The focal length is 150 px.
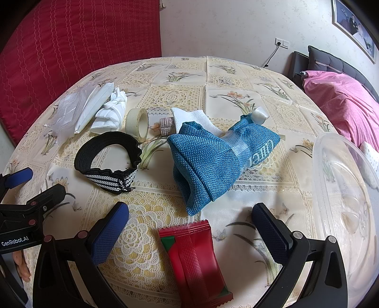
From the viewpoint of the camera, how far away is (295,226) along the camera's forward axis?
0.311 feet

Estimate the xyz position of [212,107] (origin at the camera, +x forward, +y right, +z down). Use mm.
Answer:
(198, 33, -76)

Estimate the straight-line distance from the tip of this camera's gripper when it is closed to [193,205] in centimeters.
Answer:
3.3

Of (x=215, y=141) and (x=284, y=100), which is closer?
(x=215, y=141)

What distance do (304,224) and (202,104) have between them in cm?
19.8

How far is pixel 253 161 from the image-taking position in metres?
0.104

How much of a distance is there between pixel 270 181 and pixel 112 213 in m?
0.137

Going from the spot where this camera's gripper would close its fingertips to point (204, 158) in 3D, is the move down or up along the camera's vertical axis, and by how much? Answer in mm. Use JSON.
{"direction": "up", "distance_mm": 38}

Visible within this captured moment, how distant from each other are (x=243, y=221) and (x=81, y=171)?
0.478 feet

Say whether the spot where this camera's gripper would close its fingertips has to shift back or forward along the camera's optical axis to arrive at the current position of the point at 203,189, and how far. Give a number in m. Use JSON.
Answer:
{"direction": "back", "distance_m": 0.037}

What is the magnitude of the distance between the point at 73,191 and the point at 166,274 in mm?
120

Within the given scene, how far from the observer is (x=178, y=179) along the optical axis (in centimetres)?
11.7

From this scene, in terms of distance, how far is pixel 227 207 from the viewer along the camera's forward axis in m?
0.111

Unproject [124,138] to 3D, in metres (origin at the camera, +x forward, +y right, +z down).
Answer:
(0.135, -0.066, -0.022)

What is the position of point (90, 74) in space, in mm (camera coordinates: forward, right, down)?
(392, -386, -334)

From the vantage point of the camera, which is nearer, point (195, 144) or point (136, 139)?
point (195, 144)

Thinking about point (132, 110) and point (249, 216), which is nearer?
point (249, 216)

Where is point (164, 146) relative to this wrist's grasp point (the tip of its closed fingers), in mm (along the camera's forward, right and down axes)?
(21, -28, -52)

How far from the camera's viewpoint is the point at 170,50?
1368mm

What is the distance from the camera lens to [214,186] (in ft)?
0.308

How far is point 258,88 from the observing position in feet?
0.851

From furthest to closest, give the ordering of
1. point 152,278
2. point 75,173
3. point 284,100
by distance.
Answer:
point 284,100
point 75,173
point 152,278

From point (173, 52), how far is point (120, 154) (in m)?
1.787

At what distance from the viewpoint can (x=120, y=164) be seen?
136 mm

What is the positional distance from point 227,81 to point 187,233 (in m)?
0.288

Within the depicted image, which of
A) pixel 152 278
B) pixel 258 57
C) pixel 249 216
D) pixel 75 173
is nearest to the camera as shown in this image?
pixel 152 278

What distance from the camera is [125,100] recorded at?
0.638ft
